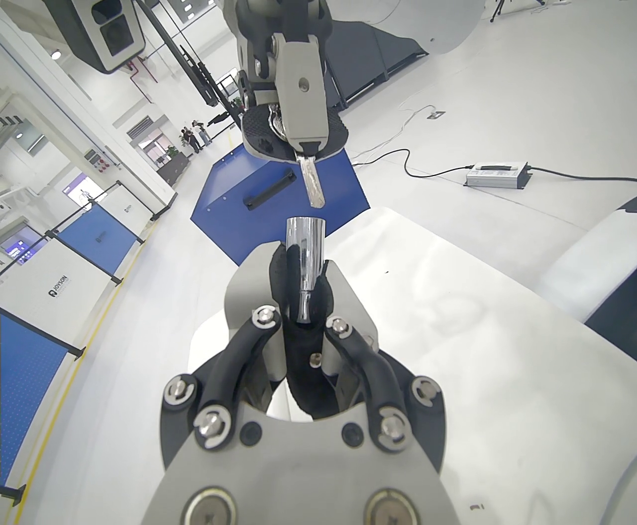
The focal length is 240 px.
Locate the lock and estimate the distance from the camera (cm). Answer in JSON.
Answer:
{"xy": [304, 259], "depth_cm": 11.1}

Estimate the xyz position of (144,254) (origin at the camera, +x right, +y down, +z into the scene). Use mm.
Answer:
(-2859, -213, 4159)

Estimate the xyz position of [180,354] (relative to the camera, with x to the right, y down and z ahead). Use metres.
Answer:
(-0.871, 0.617, 1.643)

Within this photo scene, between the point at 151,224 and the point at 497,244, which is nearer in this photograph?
the point at 497,244

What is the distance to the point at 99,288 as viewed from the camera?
3.437 meters

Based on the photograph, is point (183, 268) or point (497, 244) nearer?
point (497, 244)

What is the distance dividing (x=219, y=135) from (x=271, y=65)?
7740 mm

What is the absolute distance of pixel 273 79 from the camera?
0.124m

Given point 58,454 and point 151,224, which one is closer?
point 58,454

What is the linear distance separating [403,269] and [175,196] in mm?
7022

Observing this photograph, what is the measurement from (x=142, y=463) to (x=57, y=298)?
285.5cm

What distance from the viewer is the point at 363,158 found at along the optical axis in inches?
91.02

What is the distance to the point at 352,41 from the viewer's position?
126.76 inches

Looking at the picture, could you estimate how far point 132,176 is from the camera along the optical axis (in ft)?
17.018

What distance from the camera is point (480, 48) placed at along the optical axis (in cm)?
269.9

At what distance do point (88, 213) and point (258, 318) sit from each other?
550.5 cm

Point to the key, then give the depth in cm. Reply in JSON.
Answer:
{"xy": [311, 181], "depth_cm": 12.6}

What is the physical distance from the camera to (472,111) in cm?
187.7

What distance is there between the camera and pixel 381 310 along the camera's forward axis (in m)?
0.389
